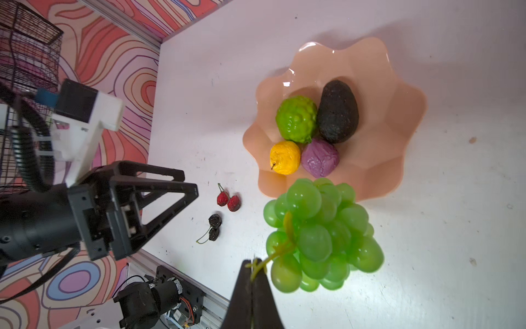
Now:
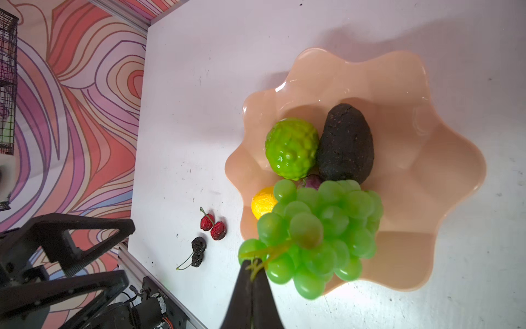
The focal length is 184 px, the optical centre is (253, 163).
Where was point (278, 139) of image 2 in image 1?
[287, 108]
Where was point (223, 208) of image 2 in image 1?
[237, 184]
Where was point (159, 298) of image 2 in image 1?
[176, 281]
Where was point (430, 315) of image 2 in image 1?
[410, 229]
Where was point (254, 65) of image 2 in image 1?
[260, 65]
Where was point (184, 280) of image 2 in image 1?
[202, 256]
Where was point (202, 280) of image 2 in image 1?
[220, 251]
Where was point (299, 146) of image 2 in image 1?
[304, 111]
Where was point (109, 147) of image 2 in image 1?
[124, 149]
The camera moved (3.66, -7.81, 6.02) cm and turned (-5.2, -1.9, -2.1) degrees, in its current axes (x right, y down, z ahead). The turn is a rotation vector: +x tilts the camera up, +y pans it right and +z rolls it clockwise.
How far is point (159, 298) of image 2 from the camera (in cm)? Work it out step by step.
Same point in image 1: (176, 281)
Lens distortion: small, but non-square pixels can throw off triangulation
Depth by eye ≈ 46.4 cm
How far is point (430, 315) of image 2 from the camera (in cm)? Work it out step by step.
Same point in image 1: (410, 229)
Lens distortion: small, but non-square pixels can throw off triangulation
Depth by eye ≈ 19.1 cm
